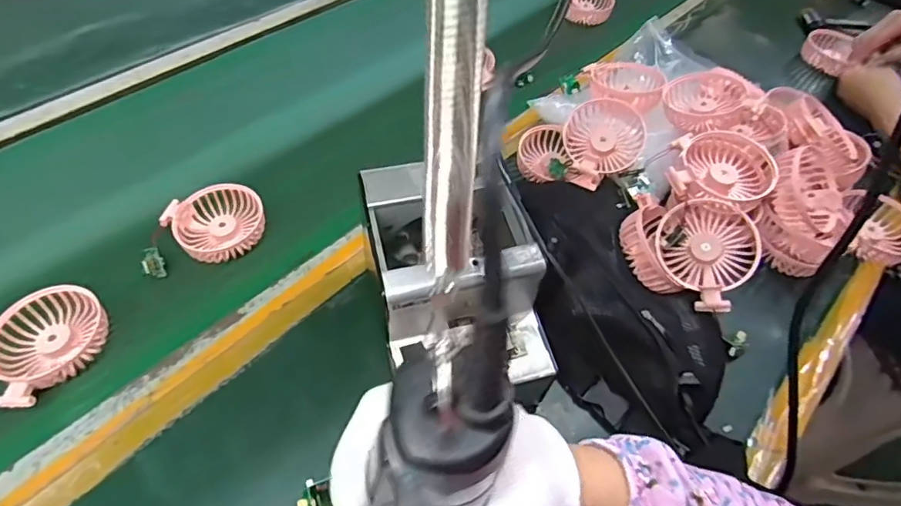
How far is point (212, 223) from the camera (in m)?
0.553
